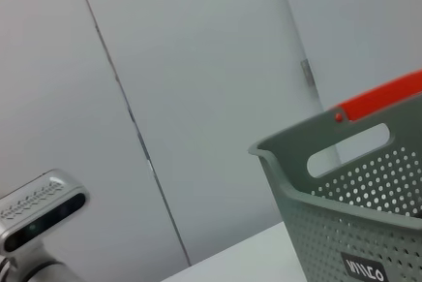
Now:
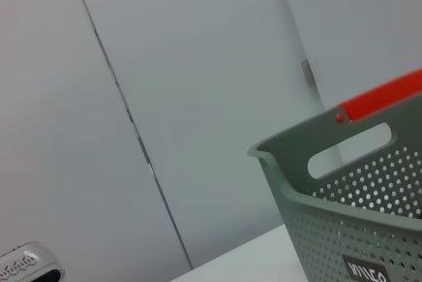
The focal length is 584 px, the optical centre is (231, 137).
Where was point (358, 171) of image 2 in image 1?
[356, 170]
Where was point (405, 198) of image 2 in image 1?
[402, 197]
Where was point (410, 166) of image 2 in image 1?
[408, 166]
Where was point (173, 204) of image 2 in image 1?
[172, 201]
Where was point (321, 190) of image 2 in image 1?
[320, 189]
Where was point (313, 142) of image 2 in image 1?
[312, 142]
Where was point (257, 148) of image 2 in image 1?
[258, 147]
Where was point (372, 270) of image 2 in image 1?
[369, 268]
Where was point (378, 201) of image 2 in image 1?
[376, 200]
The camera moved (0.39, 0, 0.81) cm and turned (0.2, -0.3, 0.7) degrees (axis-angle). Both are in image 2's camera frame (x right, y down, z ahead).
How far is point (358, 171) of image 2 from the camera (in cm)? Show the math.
Match in image 1: (356, 170)
Lens distortion: small
Corrected for the turn = (356, 170) rotated by (-0.2, 0.3, -0.7) degrees = (360, 171)
Parallax in x = 360 − 358 = 2 px, too small to triangulate
Depth by eye ≈ 64.4 cm
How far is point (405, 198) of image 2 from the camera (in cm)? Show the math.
Match in image 1: (402, 197)
Lens distortion: small
Corrected for the turn = (402, 197) rotated by (-0.2, 0.3, -0.7) degrees = (406, 197)
Parallax in x = 406 − 405 = 1 px, too small to triangulate
Depth by eye ≈ 65.9 cm
